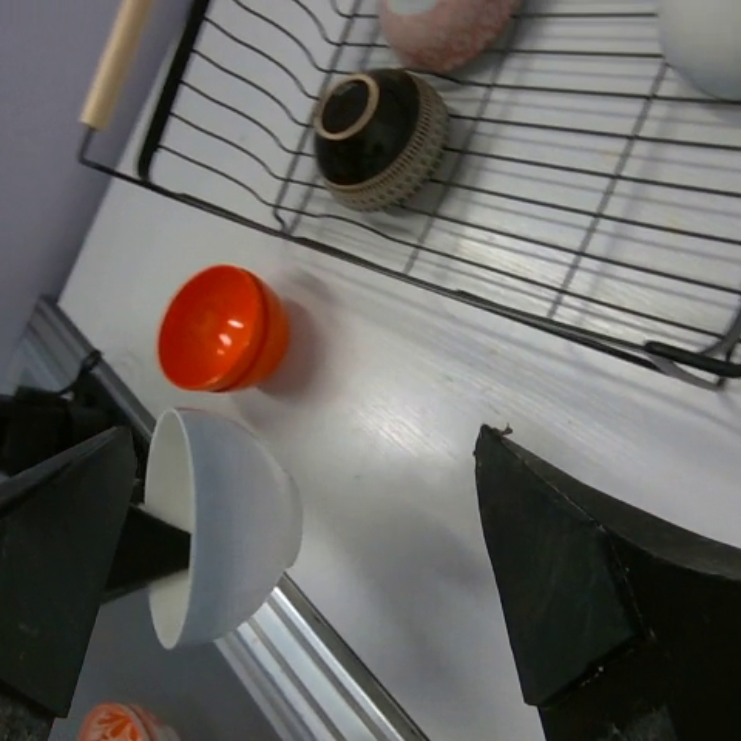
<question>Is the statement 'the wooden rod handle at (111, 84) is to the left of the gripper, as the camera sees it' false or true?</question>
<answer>true</answer>
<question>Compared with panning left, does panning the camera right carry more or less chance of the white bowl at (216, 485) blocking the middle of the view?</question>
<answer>less</answer>
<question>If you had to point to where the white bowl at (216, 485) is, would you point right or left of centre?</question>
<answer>left</answer>
